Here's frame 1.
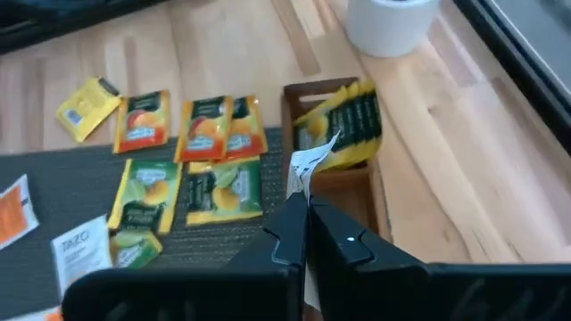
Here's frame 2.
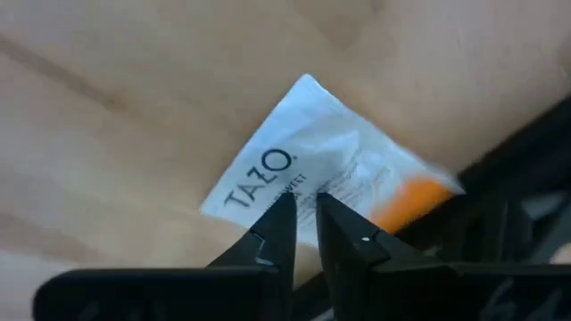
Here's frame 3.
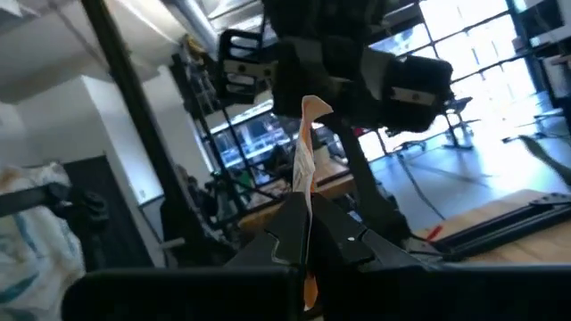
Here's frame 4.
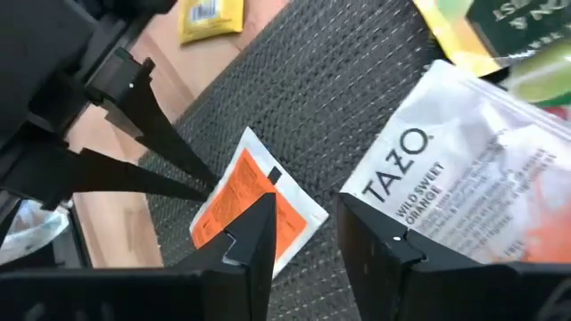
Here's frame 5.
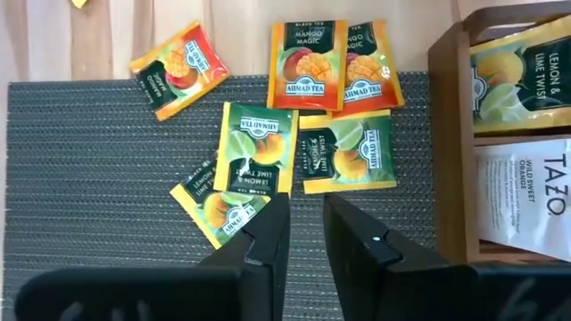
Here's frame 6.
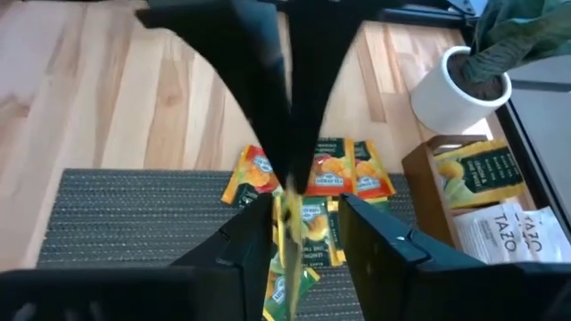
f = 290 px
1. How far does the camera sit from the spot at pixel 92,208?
29.4 cm
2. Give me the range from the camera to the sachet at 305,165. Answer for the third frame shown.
10.3 cm
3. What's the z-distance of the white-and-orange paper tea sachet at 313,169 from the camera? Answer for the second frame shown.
10.7 cm
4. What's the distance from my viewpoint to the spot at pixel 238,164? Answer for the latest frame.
33.6 cm
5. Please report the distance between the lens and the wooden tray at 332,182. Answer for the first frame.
25.1 cm
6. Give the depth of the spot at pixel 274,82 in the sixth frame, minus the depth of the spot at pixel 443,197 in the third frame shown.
-269.0 cm
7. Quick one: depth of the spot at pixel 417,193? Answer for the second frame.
12.7 cm
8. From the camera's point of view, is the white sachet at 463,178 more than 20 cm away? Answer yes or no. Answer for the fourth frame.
no
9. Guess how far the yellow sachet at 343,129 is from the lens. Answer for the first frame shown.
24.2 cm
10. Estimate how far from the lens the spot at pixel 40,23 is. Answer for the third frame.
282.4 cm
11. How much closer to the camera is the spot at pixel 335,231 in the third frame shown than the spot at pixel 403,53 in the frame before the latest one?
17.1 cm
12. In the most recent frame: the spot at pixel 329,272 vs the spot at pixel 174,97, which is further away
the spot at pixel 174,97
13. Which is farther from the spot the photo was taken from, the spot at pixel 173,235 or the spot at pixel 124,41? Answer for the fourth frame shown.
the spot at pixel 173,235
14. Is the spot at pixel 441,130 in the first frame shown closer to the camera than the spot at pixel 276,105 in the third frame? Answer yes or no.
no
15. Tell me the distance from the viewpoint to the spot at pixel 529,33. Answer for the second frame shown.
9.1 cm
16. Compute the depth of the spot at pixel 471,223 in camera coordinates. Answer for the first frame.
26.1 cm
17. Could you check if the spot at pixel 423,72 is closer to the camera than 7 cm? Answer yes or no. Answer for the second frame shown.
no
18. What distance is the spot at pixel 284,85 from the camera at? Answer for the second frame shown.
8.9 cm
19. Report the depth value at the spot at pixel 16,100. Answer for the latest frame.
33.3 cm
